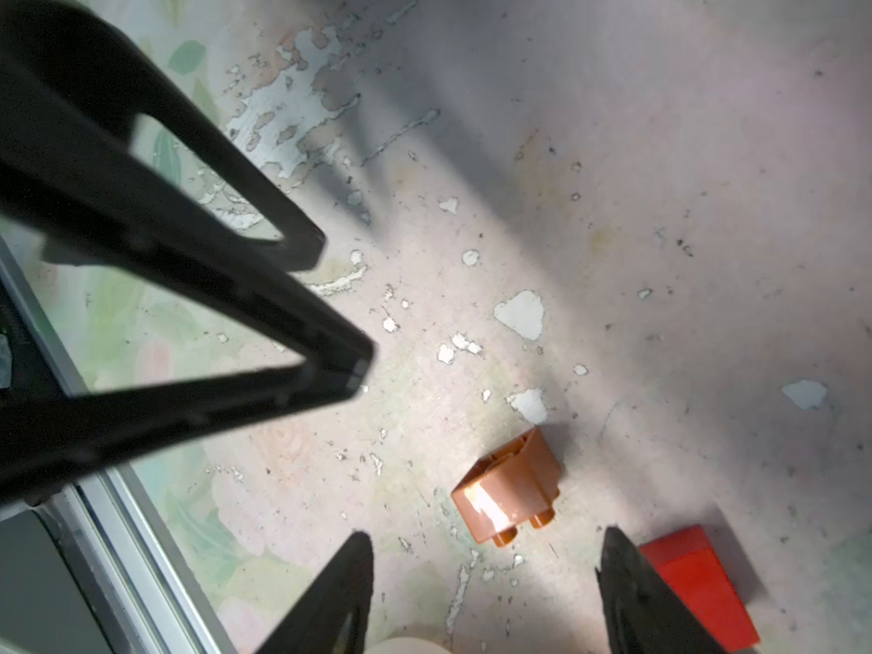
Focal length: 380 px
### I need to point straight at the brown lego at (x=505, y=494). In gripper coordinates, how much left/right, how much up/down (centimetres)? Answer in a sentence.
It's 1.0 cm to the right and 2.0 cm down in the gripper's frame.

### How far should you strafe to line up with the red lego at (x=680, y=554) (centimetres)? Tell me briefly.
Maybe 7.1 cm to the right.

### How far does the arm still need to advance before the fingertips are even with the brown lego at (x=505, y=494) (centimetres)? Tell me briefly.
Estimated 3.2 cm.

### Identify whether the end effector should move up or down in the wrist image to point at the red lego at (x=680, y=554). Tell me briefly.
Needs to go down.

